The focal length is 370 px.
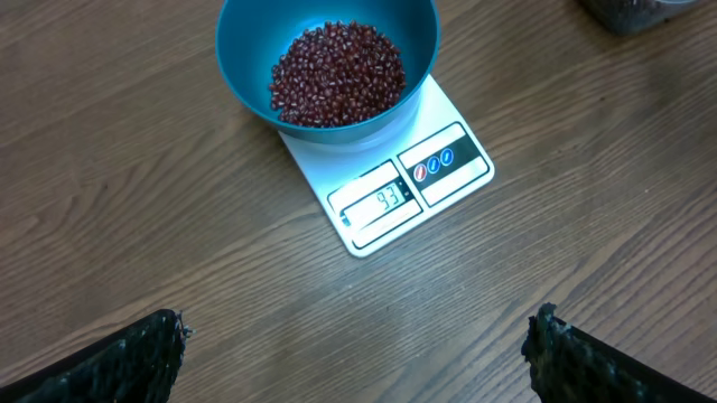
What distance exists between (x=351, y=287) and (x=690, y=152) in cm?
34.7

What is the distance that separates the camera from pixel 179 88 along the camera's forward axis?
37.9cm

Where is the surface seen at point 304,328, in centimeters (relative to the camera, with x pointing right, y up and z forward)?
(-4.8, -10.8, 31.2)

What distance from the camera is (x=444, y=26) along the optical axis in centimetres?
38.9

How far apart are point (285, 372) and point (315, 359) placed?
0.027m

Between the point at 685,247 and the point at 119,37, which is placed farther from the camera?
the point at 119,37

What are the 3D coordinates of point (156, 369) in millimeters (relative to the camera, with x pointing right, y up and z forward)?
(-48, -40, 85)

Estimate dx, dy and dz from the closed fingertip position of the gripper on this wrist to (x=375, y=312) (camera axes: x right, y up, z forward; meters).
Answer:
(0.014, -0.061, 0.219)

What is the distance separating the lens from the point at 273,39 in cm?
32.8

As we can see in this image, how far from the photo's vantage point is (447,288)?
318 mm

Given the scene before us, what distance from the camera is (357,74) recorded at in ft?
1.053

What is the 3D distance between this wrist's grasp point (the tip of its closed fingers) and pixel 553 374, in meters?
0.049

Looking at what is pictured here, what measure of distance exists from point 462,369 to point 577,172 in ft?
0.691

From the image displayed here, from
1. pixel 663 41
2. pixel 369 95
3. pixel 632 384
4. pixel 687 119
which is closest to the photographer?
pixel 632 384

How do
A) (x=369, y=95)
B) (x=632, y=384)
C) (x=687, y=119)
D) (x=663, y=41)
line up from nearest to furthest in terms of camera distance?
(x=632, y=384), (x=369, y=95), (x=687, y=119), (x=663, y=41)

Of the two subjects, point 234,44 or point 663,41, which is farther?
point 663,41

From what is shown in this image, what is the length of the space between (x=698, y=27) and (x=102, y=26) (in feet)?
2.118

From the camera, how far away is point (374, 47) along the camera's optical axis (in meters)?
0.328

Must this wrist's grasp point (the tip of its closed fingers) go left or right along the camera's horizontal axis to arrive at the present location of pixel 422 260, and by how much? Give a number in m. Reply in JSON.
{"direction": "right", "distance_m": 0.057}

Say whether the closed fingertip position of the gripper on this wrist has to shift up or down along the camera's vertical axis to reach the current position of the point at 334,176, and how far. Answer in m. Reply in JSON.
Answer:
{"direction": "up", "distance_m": 0.057}

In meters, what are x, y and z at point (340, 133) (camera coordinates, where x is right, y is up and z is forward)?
(-0.014, 0.049, 0.258)

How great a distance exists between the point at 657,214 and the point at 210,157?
0.425 m

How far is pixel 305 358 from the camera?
0.306 meters

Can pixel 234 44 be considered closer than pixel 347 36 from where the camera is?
Yes

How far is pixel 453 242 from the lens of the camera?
0.328 metres

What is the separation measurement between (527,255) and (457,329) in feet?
0.298

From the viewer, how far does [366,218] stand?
0.318 m
